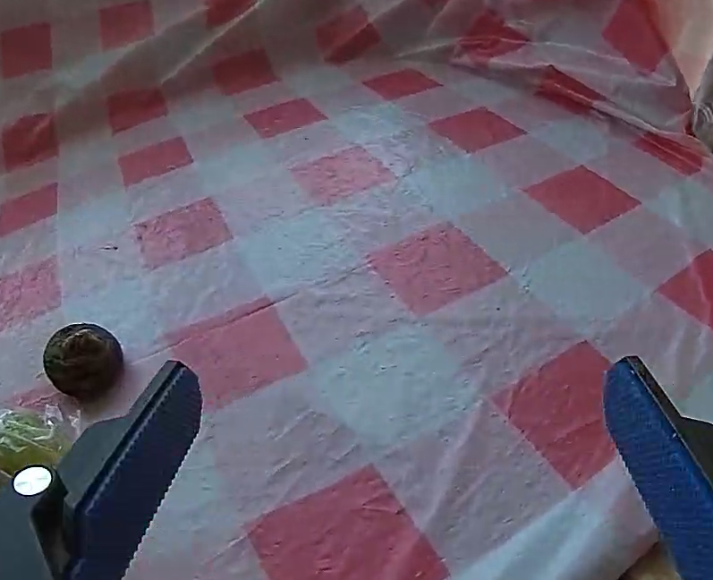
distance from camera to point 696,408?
The distance from the camera to point 696,408 comes out to 0.21 metres.

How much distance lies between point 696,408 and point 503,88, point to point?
The straight-line distance between point 696,408 and point 503,88 is 0.34 metres.

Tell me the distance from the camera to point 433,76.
Point 433,76 sits 0.48 metres from the camera.

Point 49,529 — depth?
In this image, the depth of point 49,529 is roughly 0.07 metres.

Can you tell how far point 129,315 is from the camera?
From the lens, point 129,315 is about 0.29 metres away.

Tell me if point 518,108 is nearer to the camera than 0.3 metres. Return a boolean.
False

